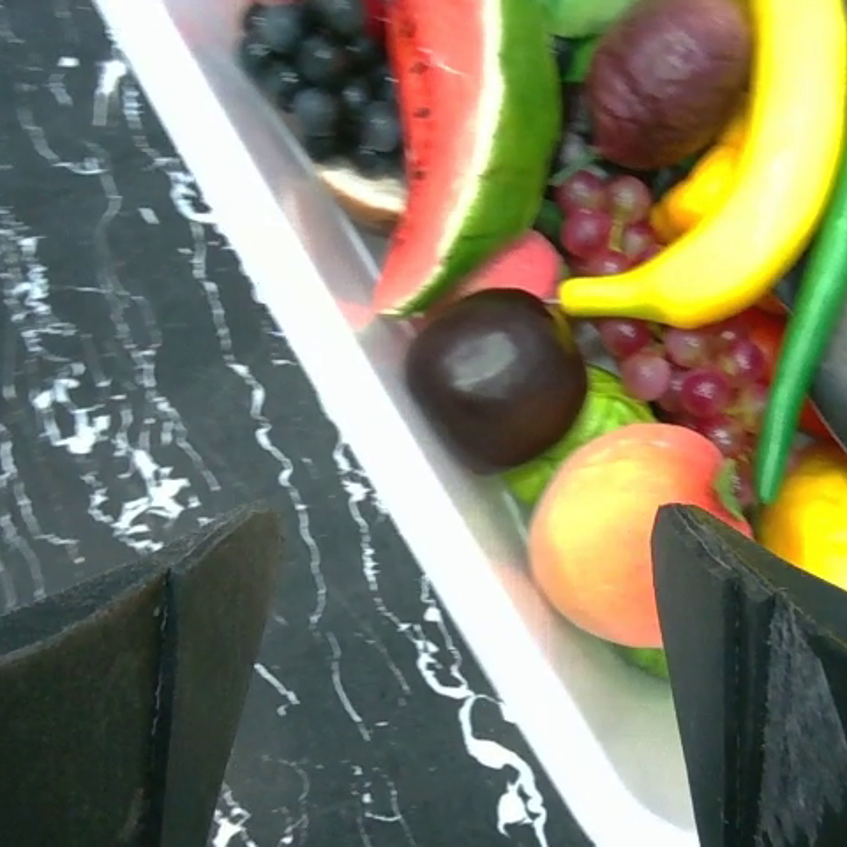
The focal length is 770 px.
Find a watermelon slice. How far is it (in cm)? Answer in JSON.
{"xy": [470, 44], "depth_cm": 25.9}
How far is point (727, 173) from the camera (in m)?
0.28
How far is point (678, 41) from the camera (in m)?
0.25
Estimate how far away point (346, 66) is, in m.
0.28
